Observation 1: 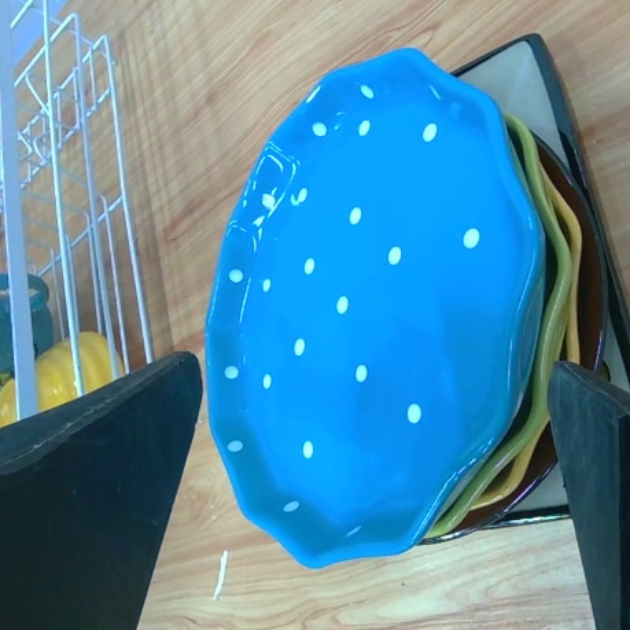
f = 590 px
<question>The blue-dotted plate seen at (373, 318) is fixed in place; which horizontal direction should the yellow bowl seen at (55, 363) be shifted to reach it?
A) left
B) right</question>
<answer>B) right</answer>
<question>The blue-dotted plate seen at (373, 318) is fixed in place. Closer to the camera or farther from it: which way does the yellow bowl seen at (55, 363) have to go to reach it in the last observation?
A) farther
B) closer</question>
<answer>B) closer</answer>
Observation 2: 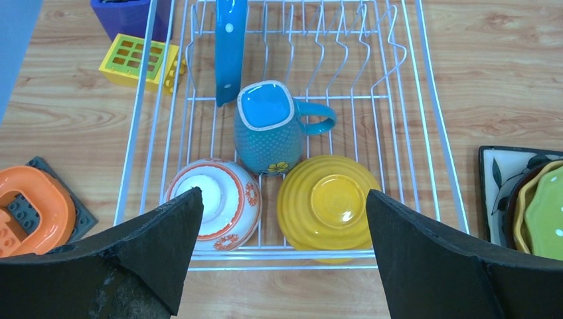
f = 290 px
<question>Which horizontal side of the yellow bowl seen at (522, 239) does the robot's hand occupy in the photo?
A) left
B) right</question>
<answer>A) left</answer>
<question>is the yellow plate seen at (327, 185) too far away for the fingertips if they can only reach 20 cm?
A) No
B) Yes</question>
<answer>A) No</answer>
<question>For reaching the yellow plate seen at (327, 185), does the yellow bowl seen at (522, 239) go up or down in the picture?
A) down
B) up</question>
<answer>B) up</answer>
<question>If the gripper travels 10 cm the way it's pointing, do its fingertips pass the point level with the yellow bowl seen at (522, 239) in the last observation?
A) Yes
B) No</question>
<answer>A) Yes</answer>
